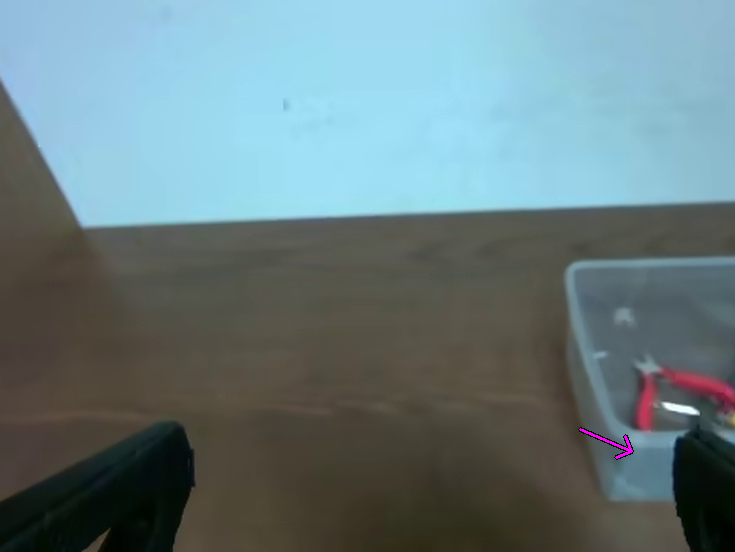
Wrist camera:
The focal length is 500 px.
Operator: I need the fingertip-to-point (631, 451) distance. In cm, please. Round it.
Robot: 27 cm
